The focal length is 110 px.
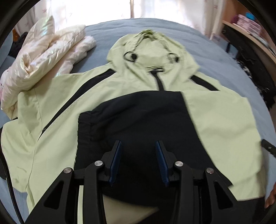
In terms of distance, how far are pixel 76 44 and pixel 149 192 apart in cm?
36.2

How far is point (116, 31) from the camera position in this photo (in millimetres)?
409

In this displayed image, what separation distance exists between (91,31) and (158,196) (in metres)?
0.75

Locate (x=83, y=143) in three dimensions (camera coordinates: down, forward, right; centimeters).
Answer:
(4.4, 13.0, -7.6)

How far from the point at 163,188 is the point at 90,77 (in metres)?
0.23

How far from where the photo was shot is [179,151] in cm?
13.4

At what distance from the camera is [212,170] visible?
61 mm

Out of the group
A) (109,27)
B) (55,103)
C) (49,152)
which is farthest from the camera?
(109,27)

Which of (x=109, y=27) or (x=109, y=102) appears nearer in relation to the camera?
(x=109, y=102)

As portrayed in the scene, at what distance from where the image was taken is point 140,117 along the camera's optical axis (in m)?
0.16

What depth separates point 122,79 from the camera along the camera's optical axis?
0.20 metres

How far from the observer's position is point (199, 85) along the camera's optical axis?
213 mm

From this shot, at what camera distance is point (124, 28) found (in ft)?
1.49

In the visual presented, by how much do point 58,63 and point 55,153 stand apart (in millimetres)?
183

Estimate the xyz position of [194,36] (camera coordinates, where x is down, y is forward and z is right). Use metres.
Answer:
(-0.456, 0.454, 0.334)

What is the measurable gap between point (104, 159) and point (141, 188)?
0.228 feet

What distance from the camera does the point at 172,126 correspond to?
152 mm

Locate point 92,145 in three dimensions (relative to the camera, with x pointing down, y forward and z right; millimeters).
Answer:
(45, 131, -62)

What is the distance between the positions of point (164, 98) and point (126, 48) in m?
0.19

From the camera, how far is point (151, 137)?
145 mm

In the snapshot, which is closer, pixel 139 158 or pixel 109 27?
pixel 139 158

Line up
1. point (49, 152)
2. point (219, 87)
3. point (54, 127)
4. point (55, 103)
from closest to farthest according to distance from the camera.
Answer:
point (49, 152) → point (54, 127) → point (55, 103) → point (219, 87)

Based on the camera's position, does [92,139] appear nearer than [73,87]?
Yes
